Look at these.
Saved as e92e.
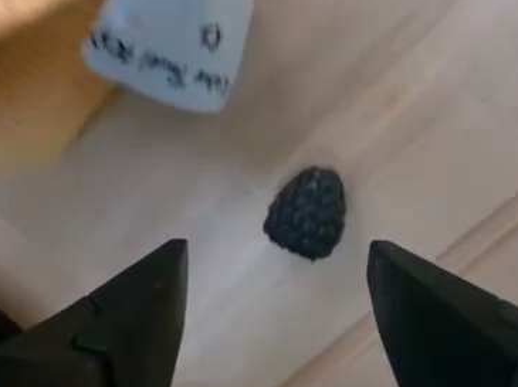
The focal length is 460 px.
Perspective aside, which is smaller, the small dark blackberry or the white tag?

The small dark blackberry.

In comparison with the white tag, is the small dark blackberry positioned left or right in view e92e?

Right.

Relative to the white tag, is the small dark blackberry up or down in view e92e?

Down.

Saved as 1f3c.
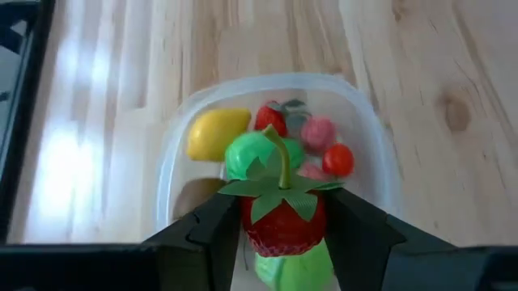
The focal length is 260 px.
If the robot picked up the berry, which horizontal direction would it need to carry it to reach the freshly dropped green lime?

Left.

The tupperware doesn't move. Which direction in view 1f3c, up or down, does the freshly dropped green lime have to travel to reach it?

Up.

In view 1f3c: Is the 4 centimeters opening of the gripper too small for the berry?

No.

